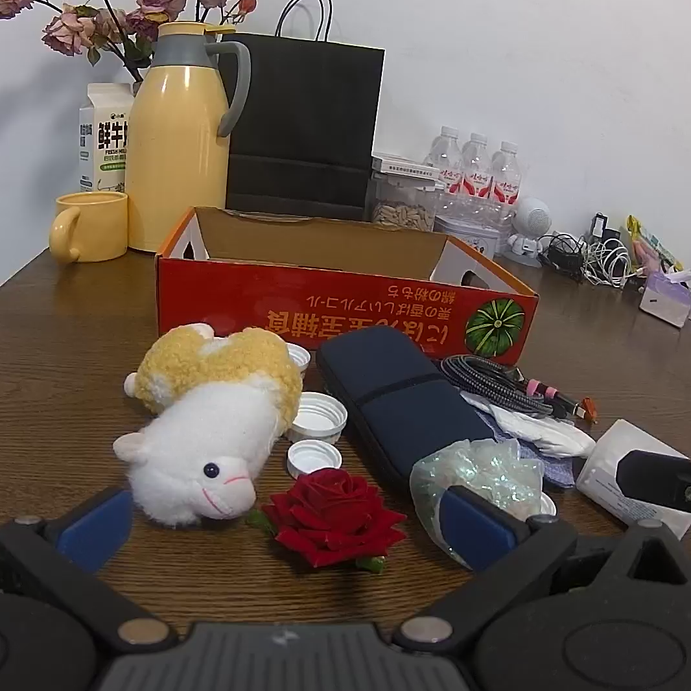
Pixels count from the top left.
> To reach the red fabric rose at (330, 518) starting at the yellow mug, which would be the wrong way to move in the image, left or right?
Left.
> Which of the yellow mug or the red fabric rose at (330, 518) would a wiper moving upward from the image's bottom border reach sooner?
The red fabric rose.
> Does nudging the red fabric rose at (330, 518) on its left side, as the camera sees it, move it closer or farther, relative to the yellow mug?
Farther.
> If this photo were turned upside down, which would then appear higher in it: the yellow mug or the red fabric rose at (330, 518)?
The red fabric rose.
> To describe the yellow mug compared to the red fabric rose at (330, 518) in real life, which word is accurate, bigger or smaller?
Bigger.
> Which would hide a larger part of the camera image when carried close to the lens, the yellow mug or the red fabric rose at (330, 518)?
The yellow mug.
